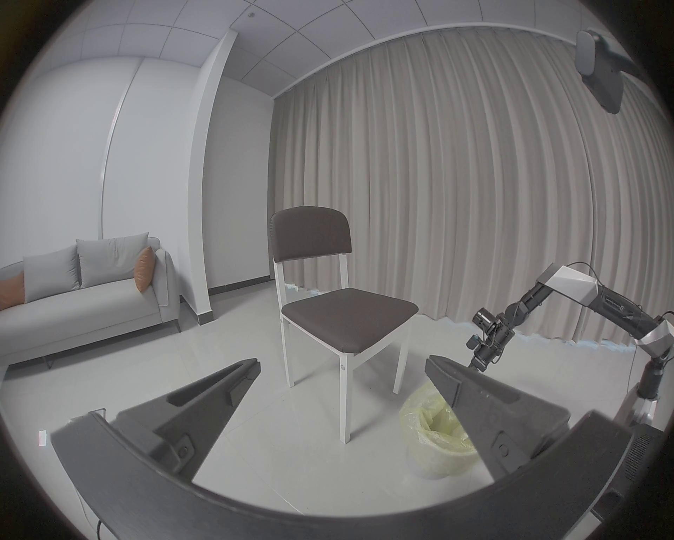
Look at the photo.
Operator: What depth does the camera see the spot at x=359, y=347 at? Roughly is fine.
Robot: 41 cm
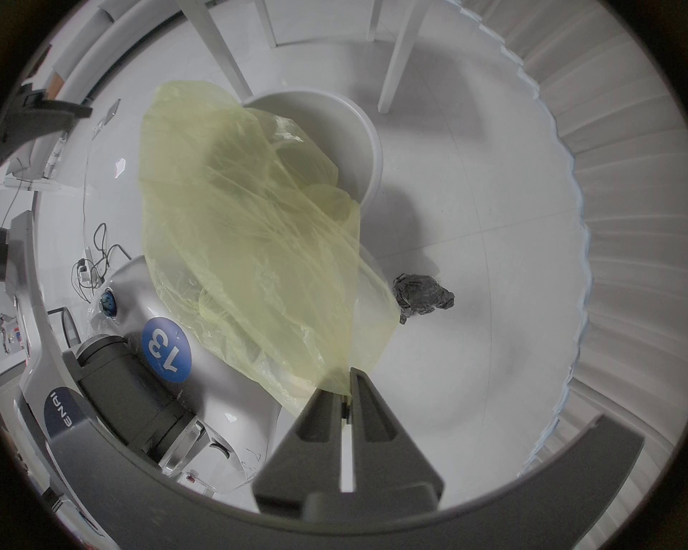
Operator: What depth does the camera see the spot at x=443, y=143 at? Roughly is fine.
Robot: 40 cm
